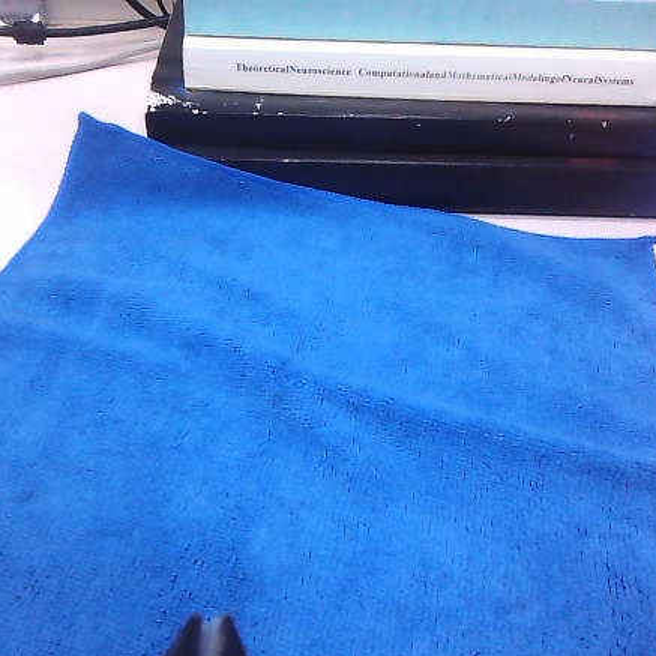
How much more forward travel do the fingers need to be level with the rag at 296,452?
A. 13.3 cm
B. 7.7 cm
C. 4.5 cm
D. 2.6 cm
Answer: A
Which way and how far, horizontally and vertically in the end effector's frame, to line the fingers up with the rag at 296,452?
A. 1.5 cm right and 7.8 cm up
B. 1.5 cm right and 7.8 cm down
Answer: B
